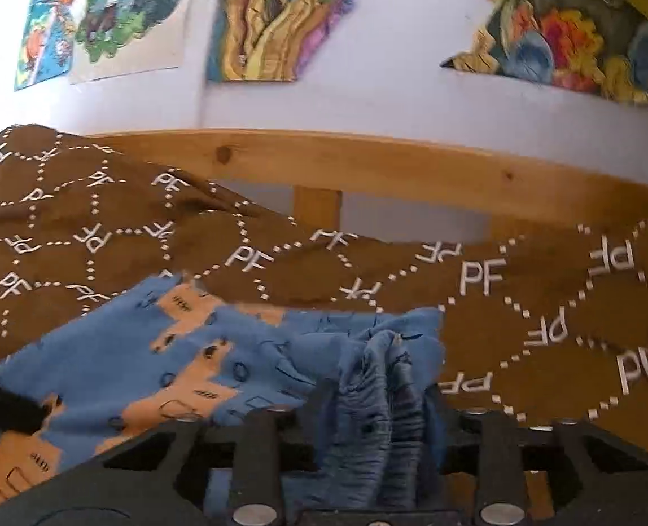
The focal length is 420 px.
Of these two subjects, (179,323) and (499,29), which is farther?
(499,29)

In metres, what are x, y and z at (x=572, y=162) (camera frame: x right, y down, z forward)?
(0.259, -0.112, 0.380)

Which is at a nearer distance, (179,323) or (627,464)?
(627,464)

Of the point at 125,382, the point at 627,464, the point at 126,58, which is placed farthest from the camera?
the point at 126,58

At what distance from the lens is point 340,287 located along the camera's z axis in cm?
34.1

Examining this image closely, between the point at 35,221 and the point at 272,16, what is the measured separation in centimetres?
35.5

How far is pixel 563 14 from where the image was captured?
13.62 inches

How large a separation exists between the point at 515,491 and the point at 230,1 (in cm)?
58.2

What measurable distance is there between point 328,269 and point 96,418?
230mm

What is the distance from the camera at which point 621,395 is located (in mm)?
161

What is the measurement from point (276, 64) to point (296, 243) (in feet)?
0.796

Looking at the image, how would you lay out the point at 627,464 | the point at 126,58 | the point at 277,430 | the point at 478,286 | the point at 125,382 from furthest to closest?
the point at 126,58
the point at 478,286
the point at 125,382
the point at 277,430
the point at 627,464

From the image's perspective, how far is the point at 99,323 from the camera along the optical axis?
22.0cm

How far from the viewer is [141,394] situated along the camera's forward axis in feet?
0.586

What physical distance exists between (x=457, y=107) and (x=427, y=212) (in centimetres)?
13.1

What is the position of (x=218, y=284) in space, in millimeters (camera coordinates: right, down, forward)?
(-88, 17, 342)

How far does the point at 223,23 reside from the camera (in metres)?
0.475

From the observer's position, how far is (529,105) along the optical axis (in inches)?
15.17

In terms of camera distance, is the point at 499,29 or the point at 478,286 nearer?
the point at 478,286

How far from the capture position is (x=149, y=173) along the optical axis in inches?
16.32

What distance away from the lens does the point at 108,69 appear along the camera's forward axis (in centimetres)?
55.6

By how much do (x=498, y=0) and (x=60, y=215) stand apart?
0.505m

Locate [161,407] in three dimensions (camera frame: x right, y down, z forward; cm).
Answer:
(-7.1, 5.9, 16.2)
